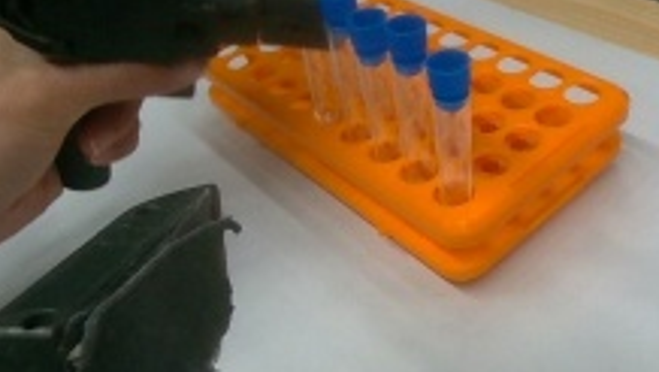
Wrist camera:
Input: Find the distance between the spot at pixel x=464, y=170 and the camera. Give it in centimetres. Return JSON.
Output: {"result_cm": 26.2}
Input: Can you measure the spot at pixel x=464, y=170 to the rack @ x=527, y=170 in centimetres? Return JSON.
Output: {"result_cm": 3.4}
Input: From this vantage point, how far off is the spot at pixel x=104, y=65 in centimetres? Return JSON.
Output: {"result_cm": 27.1}
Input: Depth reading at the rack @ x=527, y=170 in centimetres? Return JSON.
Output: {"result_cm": 27.7}
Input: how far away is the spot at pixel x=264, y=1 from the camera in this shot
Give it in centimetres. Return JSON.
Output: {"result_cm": 28.8}
